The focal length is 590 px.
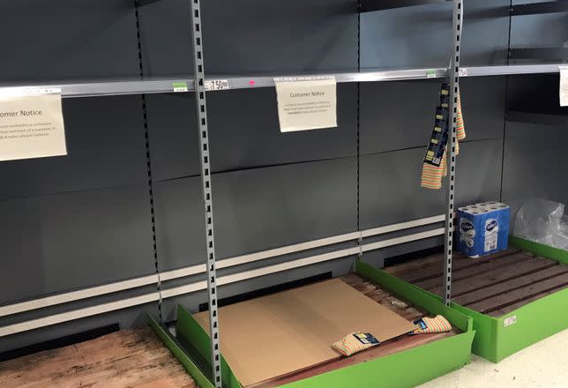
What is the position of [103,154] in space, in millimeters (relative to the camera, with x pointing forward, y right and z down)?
(2159, -648, -141)

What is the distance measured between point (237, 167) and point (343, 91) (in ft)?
1.91

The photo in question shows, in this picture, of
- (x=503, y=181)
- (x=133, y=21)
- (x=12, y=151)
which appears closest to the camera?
(x=12, y=151)

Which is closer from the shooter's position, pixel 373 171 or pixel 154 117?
pixel 154 117

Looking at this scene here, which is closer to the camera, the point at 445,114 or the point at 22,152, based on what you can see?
the point at 22,152

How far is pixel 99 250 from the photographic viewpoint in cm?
223

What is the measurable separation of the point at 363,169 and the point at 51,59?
4.56ft

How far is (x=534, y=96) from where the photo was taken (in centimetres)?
317

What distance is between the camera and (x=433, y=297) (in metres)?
2.37

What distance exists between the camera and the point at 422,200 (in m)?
2.96

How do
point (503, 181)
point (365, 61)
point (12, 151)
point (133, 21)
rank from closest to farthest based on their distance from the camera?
1. point (12, 151)
2. point (133, 21)
3. point (365, 61)
4. point (503, 181)

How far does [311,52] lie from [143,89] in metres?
1.03

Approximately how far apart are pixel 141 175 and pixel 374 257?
122 cm

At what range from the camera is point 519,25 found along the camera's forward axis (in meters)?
3.03

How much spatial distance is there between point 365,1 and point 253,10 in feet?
1.71

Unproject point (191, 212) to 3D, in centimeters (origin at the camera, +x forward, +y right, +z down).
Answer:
(238, -37, 7)

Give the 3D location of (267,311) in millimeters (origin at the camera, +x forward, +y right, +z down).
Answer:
(2404, -66, 481)

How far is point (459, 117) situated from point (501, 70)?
243 millimetres

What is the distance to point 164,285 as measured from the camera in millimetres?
2373

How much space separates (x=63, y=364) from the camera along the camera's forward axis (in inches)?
80.0

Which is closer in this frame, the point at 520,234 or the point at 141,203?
the point at 141,203

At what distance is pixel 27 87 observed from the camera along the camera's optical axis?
4.85 ft

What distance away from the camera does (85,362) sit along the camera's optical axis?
2.04 metres
